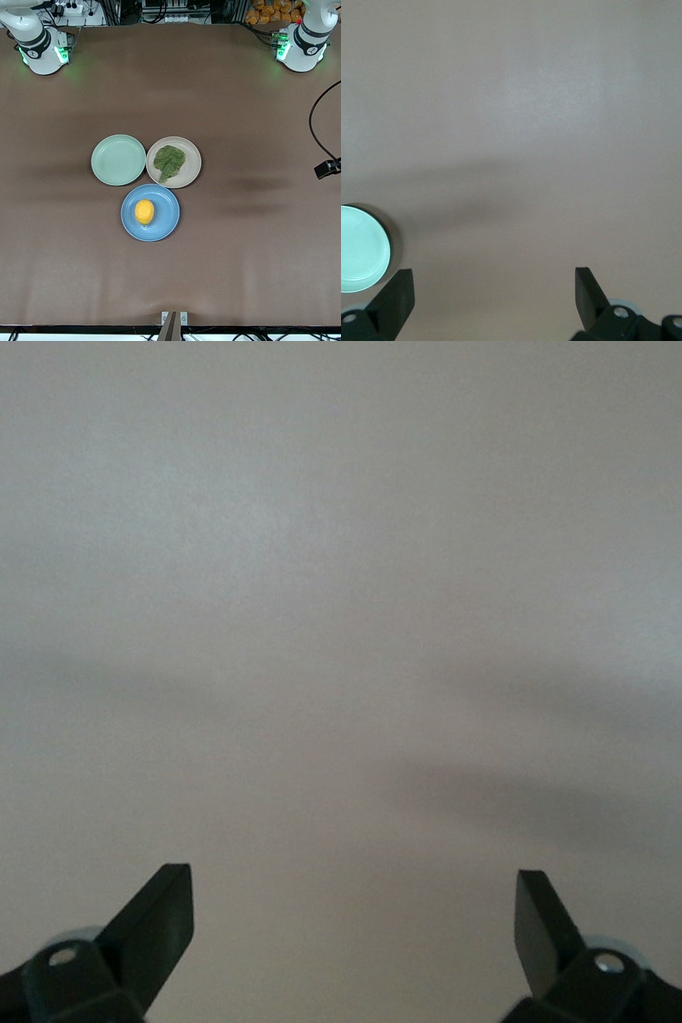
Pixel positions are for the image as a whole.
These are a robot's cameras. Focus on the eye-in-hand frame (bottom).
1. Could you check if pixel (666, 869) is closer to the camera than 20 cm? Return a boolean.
false
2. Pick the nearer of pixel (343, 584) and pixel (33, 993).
pixel (33, 993)
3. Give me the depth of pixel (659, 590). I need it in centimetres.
38.4 cm
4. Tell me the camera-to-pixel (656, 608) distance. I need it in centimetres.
38.6 cm
